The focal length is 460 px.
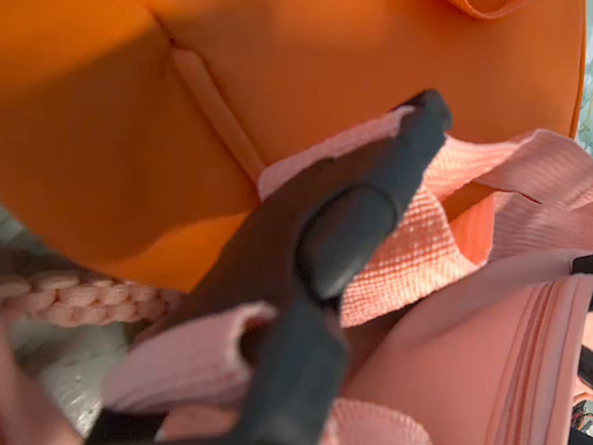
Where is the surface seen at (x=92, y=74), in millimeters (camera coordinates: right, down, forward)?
(-42, -30, 117)

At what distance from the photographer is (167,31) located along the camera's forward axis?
5.10 inches

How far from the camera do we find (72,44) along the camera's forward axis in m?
0.11

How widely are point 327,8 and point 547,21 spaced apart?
147 millimetres

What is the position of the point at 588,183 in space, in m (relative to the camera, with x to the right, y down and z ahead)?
(0.153, -0.020, 0.212)

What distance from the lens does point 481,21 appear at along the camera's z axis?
0.20 metres

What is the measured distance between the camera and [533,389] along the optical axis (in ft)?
0.41

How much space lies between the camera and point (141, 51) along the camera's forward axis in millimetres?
124

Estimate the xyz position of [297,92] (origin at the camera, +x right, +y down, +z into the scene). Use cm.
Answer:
(0.2, -3.7, 14.6)

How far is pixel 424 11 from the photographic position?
18.0 cm

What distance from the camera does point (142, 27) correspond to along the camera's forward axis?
12.4 cm

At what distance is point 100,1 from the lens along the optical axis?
0.378 ft

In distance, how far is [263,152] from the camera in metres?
0.14
